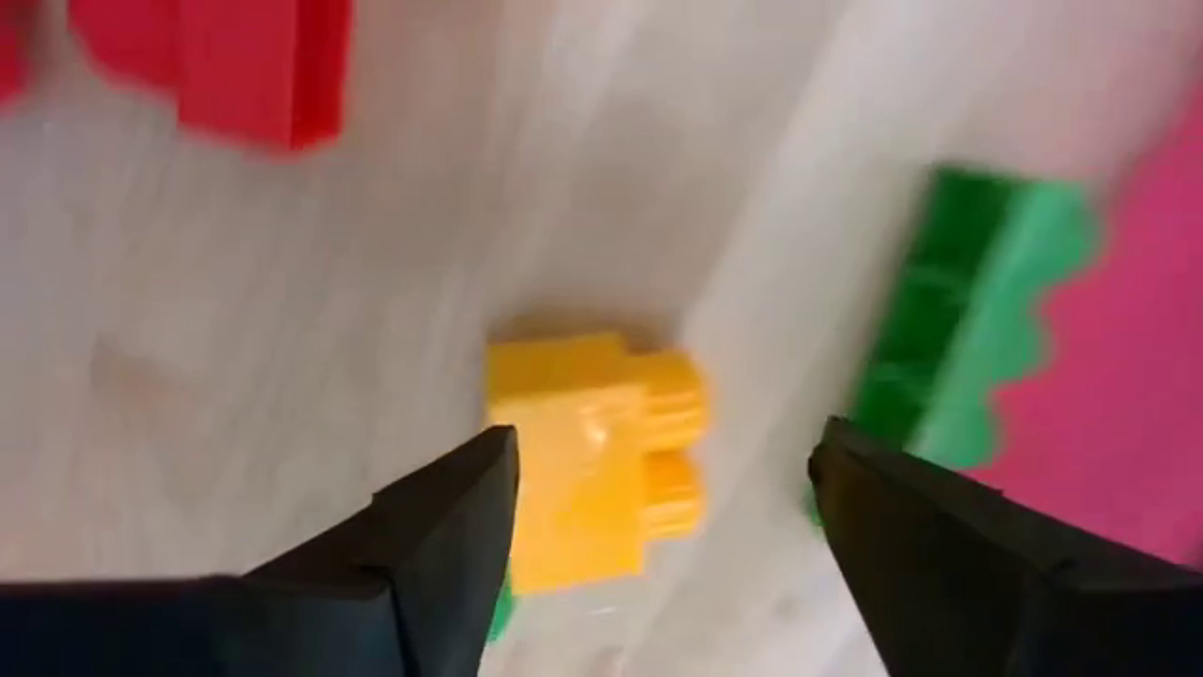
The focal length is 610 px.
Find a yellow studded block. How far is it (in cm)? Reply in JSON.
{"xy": [593, 457], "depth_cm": 14.8}
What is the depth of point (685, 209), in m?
0.168
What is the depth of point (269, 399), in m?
0.164
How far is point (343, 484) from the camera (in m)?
0.181
